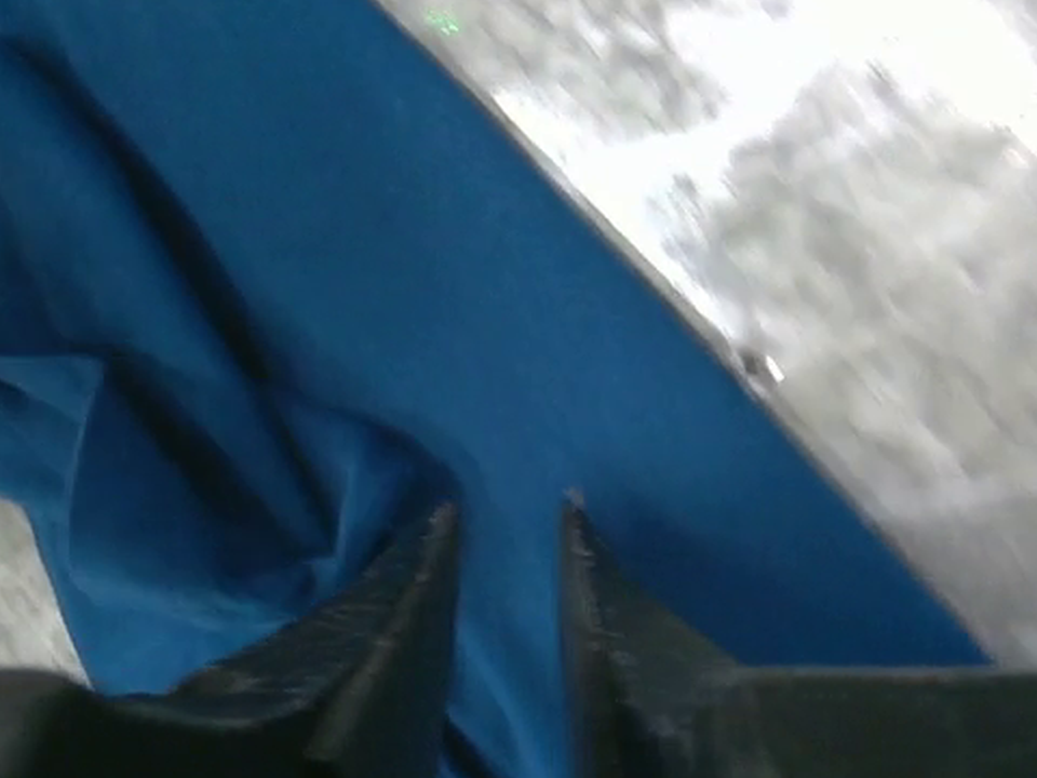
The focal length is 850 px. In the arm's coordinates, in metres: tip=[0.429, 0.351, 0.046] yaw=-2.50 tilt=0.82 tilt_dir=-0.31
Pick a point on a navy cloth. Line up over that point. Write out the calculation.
Navy cloth: pixel (281, 301)
Where the gripper would land: (568, 493)
Error right in the image ≈ -0.076 m
Error up in the image ≈ 0.033 m
Image right, in the arm's axes = (cos(yaw), sin(yaw)) = (cos(-2.50), sin(-2.50)) = (-0.801, -0.598)
Image up, in the arm's axes = (-sin(yaw), cos(yaw)) = (0.598, -0.801)
Move = error right · image right + error up · image up = -0.076 · (-0.801, -0.598) + 0.033 · (0.598, -0.801) = (0.081, 0.019) m
New position = tip + move = (0.429, 0.351) + (0.081, 0.019) = (0.510, 0.370) m
Distance to move = √(0.081² + 0.019²) = 0.083 m
Lined up to begin with (within 0.02 m)? 0.083 ≥ 0.02, so no
